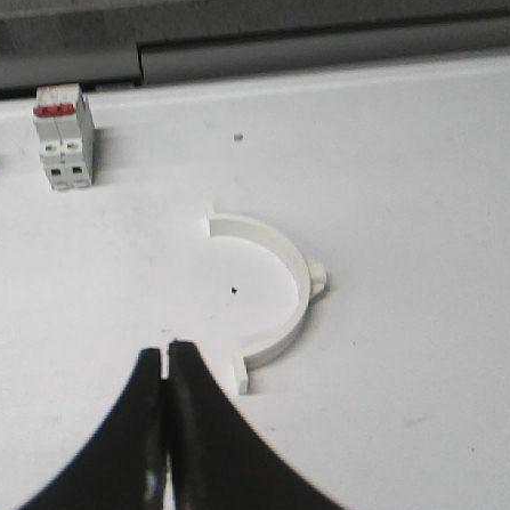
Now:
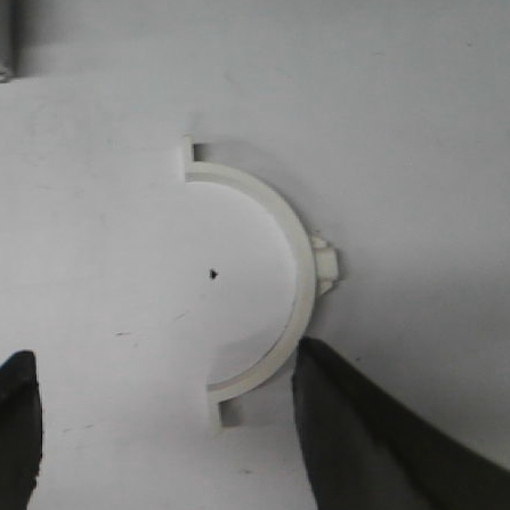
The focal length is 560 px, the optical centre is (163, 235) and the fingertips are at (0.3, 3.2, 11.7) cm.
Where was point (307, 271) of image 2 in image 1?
[304, 278]
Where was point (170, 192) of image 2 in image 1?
[199, 243]
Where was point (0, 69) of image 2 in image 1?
[85, 176]
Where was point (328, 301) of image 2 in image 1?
[323, 305]
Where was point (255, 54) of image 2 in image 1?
[253, 168]
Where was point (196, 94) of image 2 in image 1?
[215, 189]
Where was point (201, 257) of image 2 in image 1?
[224, 280]
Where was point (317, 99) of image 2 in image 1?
[299, 189]
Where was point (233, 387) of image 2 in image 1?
[253, 345]
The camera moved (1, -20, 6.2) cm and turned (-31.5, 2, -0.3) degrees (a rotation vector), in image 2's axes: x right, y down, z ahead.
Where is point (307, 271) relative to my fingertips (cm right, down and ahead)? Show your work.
Match in image 1: (304, 278)
Lens distortion: small
With the camera's turn undone = (304, 278) rotated by (31.5, -2, 0.3) degrees = (299, -50)
Disparity in y = -50 - 271 = -321 px
Pixels from centre = -50 - 235 = -285 px
Depth = (focal length · move down - pixels from centre · move ahead) / disparity = (560 · (-20) - (-285) · 6.2) / (-321) = (-11200 - (-1767)) / (-321) = -9433 / (-321) = 29.4 cm
Right of the camera = (x - centre x) · depth / focal length = (307 - 163) · 29.4 / 560 = 7.6 cm
Down from the camera = (y - centre y) · depth / focal length = (271 - 235) · 29.4 / 560 = 1.9 cm
Offset = (right, down, depth) - fingertips = (7.6, 1.9, 29.4) - (0.3, 3.2, 11.7) = (7.3, -1.3, 17.7) cm
Would the fingertips close on that exact spot? no
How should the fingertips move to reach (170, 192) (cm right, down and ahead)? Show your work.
Match in image 1: (199, 243)
Lens distortion: small
With the camera's turn undone = (199, 243) rotated by (31.5, -2, 0.3) degrees = (184, -97)
Disparity in y = -97 - 192 = -289 px
Pixels from centre = -97 - 235 = -332 px
Depth = (focal length · move down - pixels from centre · move ahead) / disparity = (560 · (-20) - (-332) · 6.2) / (-289) = (-11200 - (-2058.4)) / (-289) = -9141.6 / (-289) = 31.6 cm
Right of the camera = (x - centre x) · depth / focal length = (170 - 163) · 31.6 / 560 = 0.4 cm
Down from the camera = (y - centre y) · depth / focal length = (192 - 235) · 31.6 / 560 = -2.4 cm
Offset = (right, down, depth) - fingertips = (0.4, -2.4, 31.6) - (0.3, 3.2, 11.7) = (0.1, -5.6, 19.9) cm
Would the fingertips close on that exact spot? no
